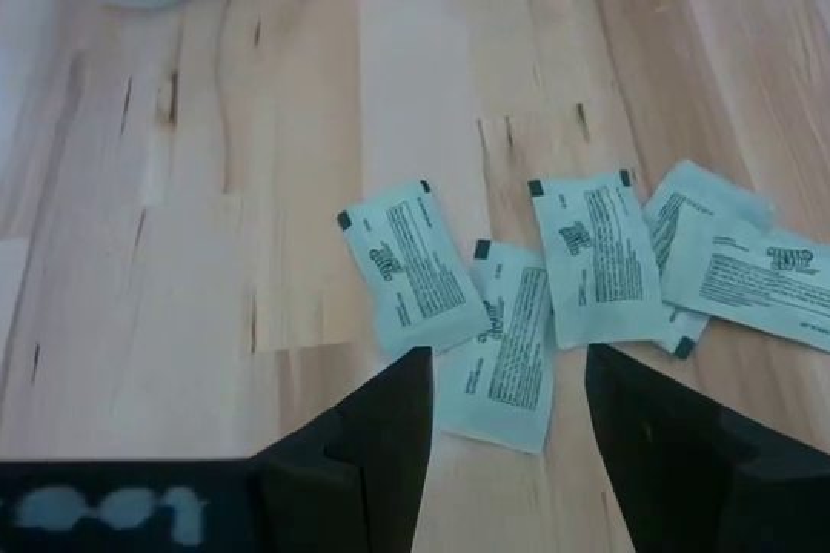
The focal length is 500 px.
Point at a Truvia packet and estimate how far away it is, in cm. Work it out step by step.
Pixel: (429, 314)
Edge pixels: (370, 289), (457, 253)
Apparent span = √((457 − 370)² + (289 − 253)²) = 94 px
Actual span ≈ 3.0 cm
Distance from the camera = focal length × actual span ÷ apparent span = 500 × 3.0 ÷ 94 = 16.0 cm
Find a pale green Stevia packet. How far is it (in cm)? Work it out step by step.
Pixel: (498, 369)
Edge pixels: (486, 440), (521, 248)
Apparent span = √((521 − 486)² + (440 − 248)²) = 195 px
Actual span ≈ 6.0 cm
Distance from the camera = focal length × actual span ÷ apparent span = 500 × 6.0 ÷ 195 = 15.4 cm
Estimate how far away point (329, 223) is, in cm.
17.3
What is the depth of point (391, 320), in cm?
15.7
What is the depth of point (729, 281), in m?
0.147
